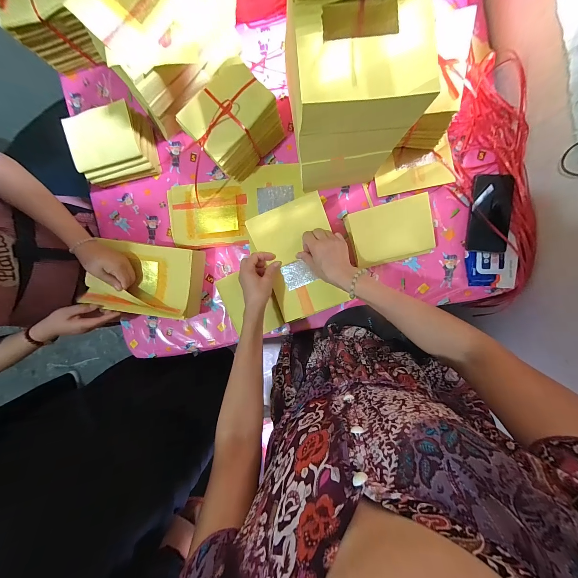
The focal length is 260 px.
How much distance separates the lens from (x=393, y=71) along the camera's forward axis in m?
0.299

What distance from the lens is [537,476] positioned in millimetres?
199

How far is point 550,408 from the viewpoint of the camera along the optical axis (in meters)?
0.241

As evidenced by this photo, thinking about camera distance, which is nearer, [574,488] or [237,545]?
[574,488]

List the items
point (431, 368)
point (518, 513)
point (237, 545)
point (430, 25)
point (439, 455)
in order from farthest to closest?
point (431, 368), point (430, 25), point (237, 545), point (439, 455), point (518, 513)

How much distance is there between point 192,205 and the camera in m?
0.639

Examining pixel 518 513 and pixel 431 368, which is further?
pixel 431 368

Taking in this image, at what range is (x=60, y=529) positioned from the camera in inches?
14.77

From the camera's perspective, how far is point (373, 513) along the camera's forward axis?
184mm

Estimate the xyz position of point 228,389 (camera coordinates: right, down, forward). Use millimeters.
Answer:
(-98, 163, 412)

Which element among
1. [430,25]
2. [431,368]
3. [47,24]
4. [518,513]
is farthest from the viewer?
[47,24]

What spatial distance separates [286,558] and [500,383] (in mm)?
269

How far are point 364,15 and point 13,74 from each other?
2.019 metres

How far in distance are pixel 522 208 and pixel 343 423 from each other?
1.941 feet

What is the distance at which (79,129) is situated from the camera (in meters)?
0.535

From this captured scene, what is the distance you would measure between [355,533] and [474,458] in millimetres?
103

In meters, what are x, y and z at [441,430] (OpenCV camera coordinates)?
(0.128, 0.119, 0.215)

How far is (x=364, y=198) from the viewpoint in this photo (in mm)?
595

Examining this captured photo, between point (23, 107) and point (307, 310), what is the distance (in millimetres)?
2031

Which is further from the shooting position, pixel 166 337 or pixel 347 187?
pixel 166 337

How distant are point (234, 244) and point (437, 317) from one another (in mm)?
463

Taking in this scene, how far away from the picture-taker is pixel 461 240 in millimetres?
572

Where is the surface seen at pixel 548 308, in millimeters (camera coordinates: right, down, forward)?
(547, 41, 540)
